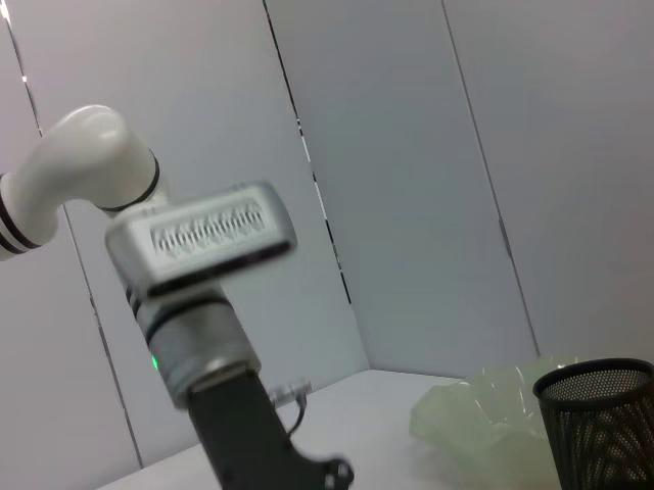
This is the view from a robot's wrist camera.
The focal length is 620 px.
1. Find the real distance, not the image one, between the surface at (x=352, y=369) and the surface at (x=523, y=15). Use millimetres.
653 mm
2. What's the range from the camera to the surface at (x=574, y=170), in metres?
0.637 m
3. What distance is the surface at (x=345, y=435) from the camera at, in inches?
31.1 in
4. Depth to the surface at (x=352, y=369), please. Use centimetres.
108.2 cm
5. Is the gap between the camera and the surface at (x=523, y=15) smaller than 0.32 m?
no
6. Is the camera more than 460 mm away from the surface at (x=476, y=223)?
yes
